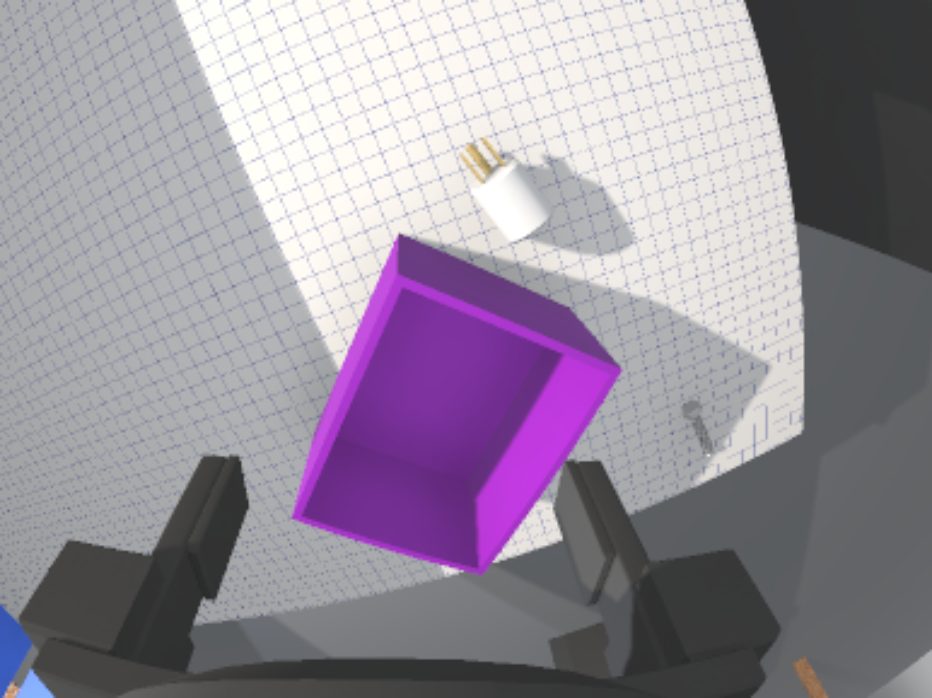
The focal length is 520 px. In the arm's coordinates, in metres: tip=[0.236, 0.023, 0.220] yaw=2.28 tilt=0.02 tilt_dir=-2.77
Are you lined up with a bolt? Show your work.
Bolt: at (696, 423)
Going straight down, the gripper lands at: (402, 258)
Gap right in the picture: about 0.192 m
Gap up in the picture: about -0.102 m
Picture right, in the arm's axes = (cos(yaw), sin(yaw)) = (cos(2.28), sin(2.28)) = (-0.651, 0.759)
Picture up, in the arm's axes = (-sin(yaw), cos(yaw)) = (-0.759, -0.651)
Move = gap right * picture right + gap up * picture up = 0.192 * (-0.651, 0.759) + (-0.102) * (-0.759, -0.651) = (-0.048, 0.212) m
Goal = tip + move = (0.236, 0.023) + (-0.048, 0.212) = (0.188, 0.235) m
Length of the move = sqrt((-0.048)^2 + 0.212^2) = 0.217 m
Lined up (within 0.02 m)? 0.217 >= 0.02, so no
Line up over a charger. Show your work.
Charger: at (508, 194)
Going straight down, the gripper lands at: (402, 258)
Gap right in the picture: about 0.046 m
Gap up in the picture: about 0.038 m
Picture right, in the arm's axes = (cos(yaw), sin(yaw)) = (cos(2.28), sin(2.28)) = (-0.651, 0.759)
Picture up, in the arm's axes = (-sin(yaw), cos(yaw)) = (-0.759, -0.651)
Move = gap right * picture right + gap up * picture up = 0.046 * (-0.651, 0.759) + 0.038 * (-0.759, -0.651) = (-0.059, 0.010) m
Goal = tip + move = (0.236, 0.023) + (-0.059, 0.010) = (0.177, 0.033) m
Length of the move = sqrt((-0.059)^2 + 0.010^2) = 0.060 m
Lined up already (within 0.02 m)? 0.060 >= 0.02, so no
